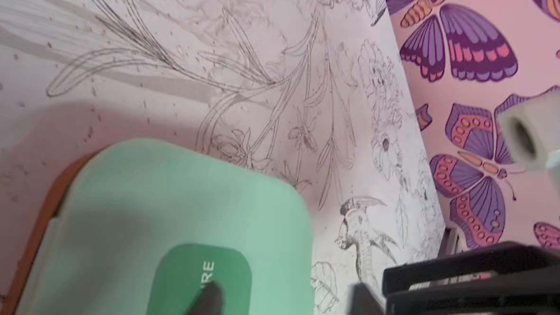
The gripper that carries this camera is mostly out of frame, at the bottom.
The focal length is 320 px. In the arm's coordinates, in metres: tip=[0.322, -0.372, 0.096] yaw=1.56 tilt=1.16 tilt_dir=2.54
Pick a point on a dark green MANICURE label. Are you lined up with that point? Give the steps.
Dark green MANICURE label: pixel (191, 265)
Going straight down, the gripper lands at: (147, 291)
Error right in the image ~ -0.004 m
Error up in the image ~ 0.010 m
Image right, in the arm's axes = (cos(yaw), sin(yaw)) = (cos(1.56), sin(1.56)) = (0.011, 1.000)
Image up, in the arm's axes = (-sin(yaw), cos(yaw)) = (-1.000, 0.011)
Move = error right * image right + error up * image up = -0.004 * (0.011, 1.000) + 0.010 * (-1.000, 0.011) = (-0.010, -0.004) m
Goal = tip + move = (0.322, -0.372) + (-0.010, -0.004) = (0.312, -0.376) m
Length of the move = sqrt((-0.010)**2 + (-0.004)**2) = 0.011 m
Lined up (within 0.02 m)? 0.011 < 0.02, so yes
